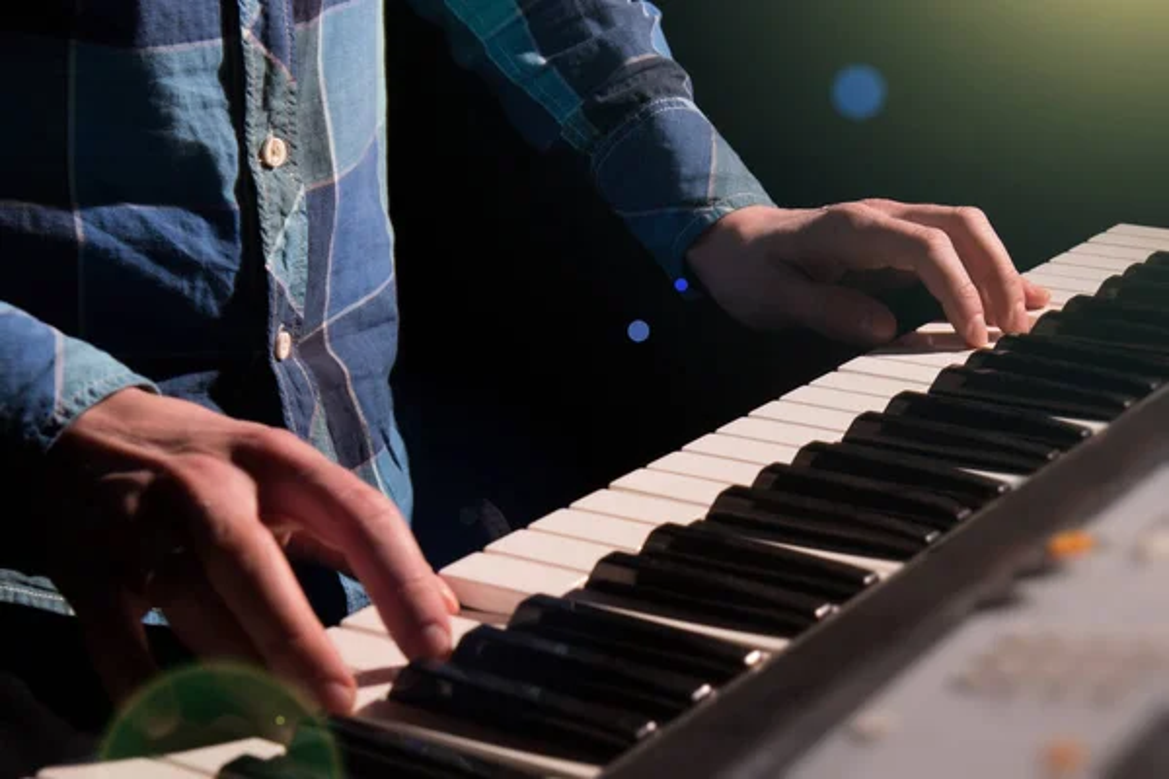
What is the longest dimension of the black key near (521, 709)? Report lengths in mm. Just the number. 83
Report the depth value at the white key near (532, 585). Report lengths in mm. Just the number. 787
